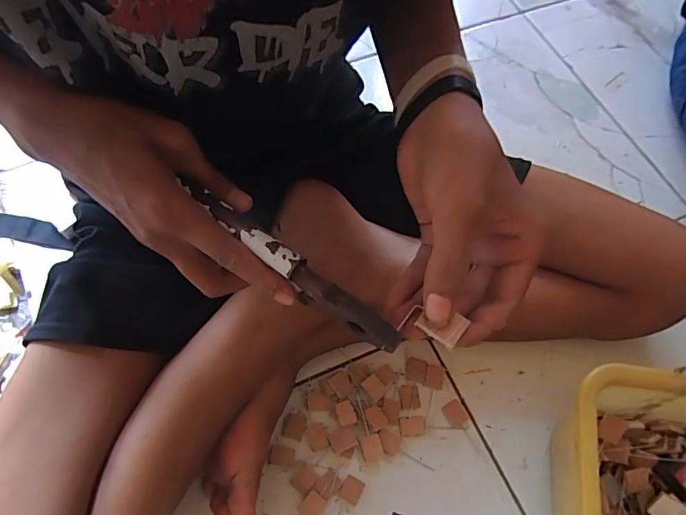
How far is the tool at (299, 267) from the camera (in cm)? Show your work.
Edge pixels: (181, 183), (399, 344)
Physical size across the line of sight ≈ 16.5 cm
Size in pixels = sqrt((399 - 181)^2 + (344 - 183)^2) = 271 px
Focal length ≈ 460 px
Distance from the camera = focal length * physical size / size in pixels = 460 * 16.5 / 271 = 28.0 cm
